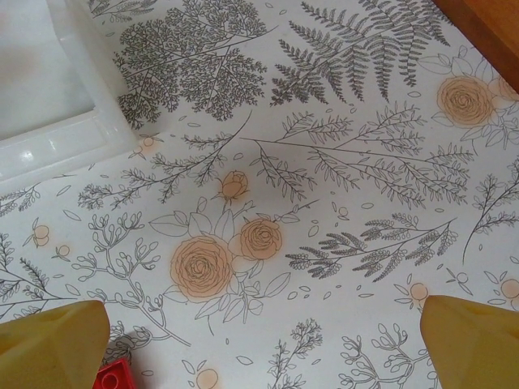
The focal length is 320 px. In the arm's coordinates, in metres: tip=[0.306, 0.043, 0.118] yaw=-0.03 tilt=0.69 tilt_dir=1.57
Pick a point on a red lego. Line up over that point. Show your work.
Red lego: at (109, 377)
Where the gripper would land: (268, 295)
Error right in the image ≈ -0.086 m
Error up in the image ≈ -0.041 m
Image right, in the arm's axes = (cos(yaw), sin(yaw)) = (cos(-0.03), sin(-0.03)) = (1.000, -0.030)
Image up, in the arm's axes = (-sin(yaw), cos(yaw)) = (0.030, 1.000)
Move = error right * image right + error up * image up = -0.086 * (1.000, -0.030) + (-0.041) * (0.030, 1.000) = (-0.087, -0.038) m
Target = tip + move = (0.306, 0.043) + (-0.087, -0.038) = (0.219, 0.005) m
Length of the move = sqrt((-0.087)^2 + (-0.038)^2) = 0.095 m
Lined up before moving (within 0.02 m)? 0.095 >= 0.02, so no
